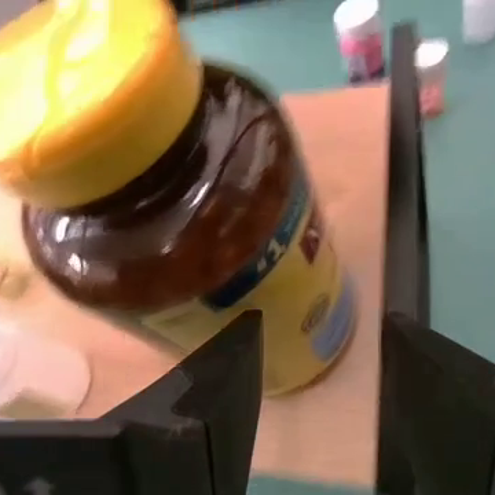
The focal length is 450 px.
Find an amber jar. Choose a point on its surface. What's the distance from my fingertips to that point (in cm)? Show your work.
Where the fingertips would meet: pixel (324, 329), depth ≈ 11.0 cm
Amber jar: pixel (173, 222), depth ≈ 8.8 cm
Ahead = object depth - fingertip depth = 8.8 - 11.0 = -2.2 cm
Right of the fingertips ≈ -3.2 cm
Down from the fingertips ≈ -2.5 cm
Total distance = sqrt(ahead^2 + right^2 + down^2) = sqrt((-2.2)^2 + (-3.2)^2 + (-2.5)^2) = 4.6 cm
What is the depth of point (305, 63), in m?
0.480
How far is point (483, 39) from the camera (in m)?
0.422
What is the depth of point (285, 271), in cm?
10.7
